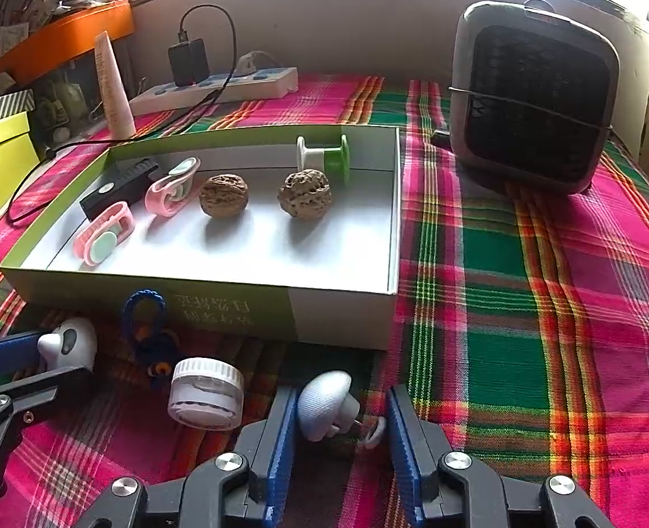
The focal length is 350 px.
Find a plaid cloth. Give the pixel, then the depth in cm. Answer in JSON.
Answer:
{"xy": [540, 334], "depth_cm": 13.7}

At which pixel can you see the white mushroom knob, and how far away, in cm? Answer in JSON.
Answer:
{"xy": [323, 402], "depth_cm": 10.0}

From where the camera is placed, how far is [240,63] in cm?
41.2

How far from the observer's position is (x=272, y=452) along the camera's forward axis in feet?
0.255

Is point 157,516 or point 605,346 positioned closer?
point 157,516

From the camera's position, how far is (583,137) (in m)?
0.176

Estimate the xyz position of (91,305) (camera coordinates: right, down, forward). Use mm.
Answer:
(-124, 18, 156)

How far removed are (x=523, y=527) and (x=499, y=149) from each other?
225 millimetres

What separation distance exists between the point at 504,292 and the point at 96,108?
66.1 centimetres

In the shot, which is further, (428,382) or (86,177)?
(86,177)

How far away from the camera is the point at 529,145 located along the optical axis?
0.200 m

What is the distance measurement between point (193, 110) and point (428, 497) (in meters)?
0.471

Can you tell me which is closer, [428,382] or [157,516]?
[157,516]

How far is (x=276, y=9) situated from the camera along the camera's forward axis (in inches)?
17.99

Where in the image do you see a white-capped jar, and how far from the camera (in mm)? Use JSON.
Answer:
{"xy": [207, 391], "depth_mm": 105}

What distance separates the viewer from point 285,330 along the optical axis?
0.138m

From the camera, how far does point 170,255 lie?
192 millimetres

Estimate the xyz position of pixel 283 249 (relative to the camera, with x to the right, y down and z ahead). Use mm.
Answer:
(-22, -8, 187)

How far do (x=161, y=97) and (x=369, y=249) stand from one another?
42.0 cm

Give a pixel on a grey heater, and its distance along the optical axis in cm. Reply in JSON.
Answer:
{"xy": [534, 95], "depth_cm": 17.8}

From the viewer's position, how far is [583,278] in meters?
0.161
